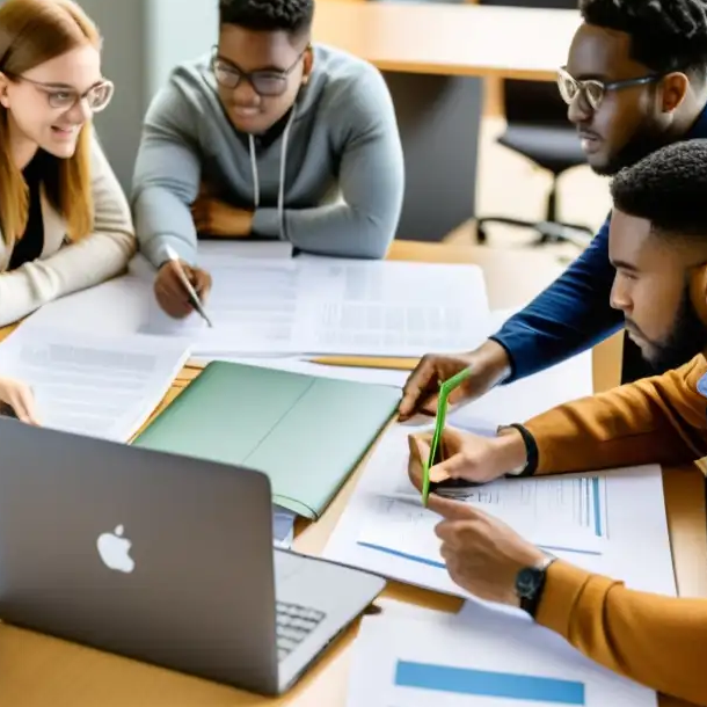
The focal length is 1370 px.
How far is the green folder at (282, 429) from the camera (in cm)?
158.4
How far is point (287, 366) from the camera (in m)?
1.771
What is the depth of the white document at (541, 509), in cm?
138.6
